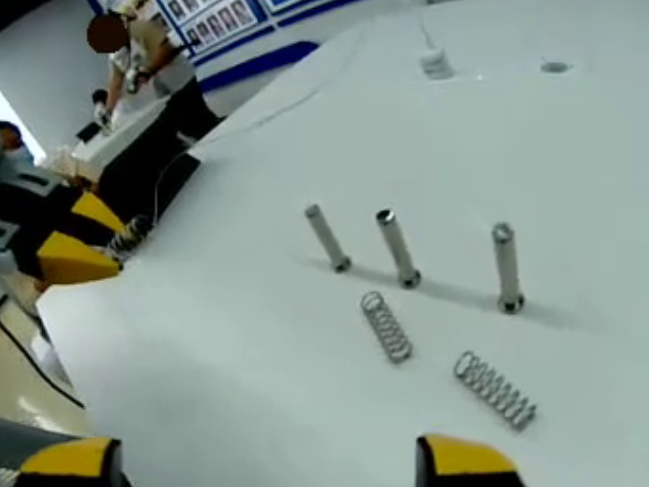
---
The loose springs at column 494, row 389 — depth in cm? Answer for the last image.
Along the camera's viewing axis, the loose springs at column 494, row 389 are 17.6 cm out.
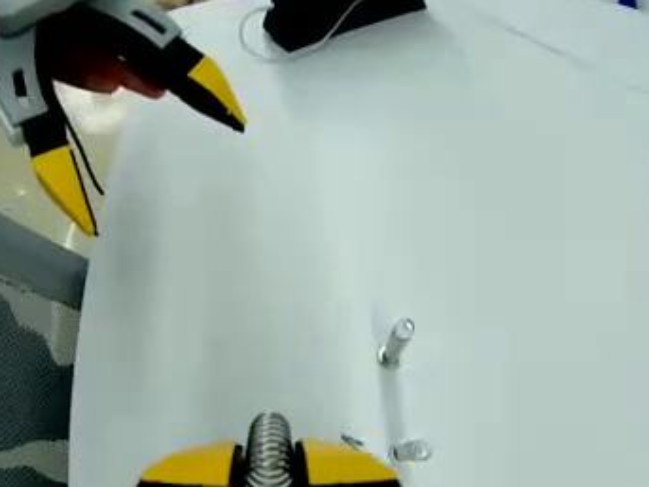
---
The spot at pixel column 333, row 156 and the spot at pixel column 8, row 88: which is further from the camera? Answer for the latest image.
Checking the spot at pixel column 333, row 156 against the spot at pixel column 8, row 88, the farther from the camera turns out to be the spot at pixel column 333, row 156.
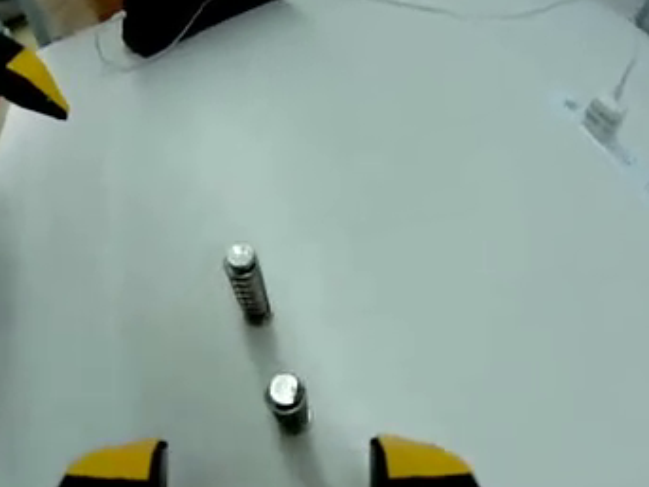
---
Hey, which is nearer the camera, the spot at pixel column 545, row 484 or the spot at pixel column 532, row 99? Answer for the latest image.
In the comparison between the spot at pixel column 545, row 484 and the spot at pixel column 532, row 99, the closer to the camera is the spot at pixel column 545, row 484.
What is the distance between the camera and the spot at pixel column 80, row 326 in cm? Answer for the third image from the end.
The distance between the lens and the spot at pixel column 80, row 326 is 43.2 cm.
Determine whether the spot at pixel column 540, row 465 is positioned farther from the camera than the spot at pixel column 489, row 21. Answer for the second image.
No.
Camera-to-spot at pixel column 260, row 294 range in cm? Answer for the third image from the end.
In camera coordinates, the spot at pixel column 260, row 294 has a depth of 33.0 cm.
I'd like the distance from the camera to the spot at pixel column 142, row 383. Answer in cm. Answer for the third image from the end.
From the lens, the spot at pixel column 142, row 383 is about 30.3 cm away.
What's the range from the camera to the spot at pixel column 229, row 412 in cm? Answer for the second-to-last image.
Along the camera's viewing axis, the spot at pixel column 229, row 412 is 23.3 cm out.
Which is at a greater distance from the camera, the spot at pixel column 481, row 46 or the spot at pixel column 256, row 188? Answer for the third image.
Looking at the spot at pixel column 481, row 46 and the spot at pixel column 256, row 188, the one further back is the spot at pixel column 481, row 46.
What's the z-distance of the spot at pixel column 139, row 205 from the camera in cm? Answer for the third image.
The range from the camera to the spot at pixel column 139, row 205 is 26.1 cm.
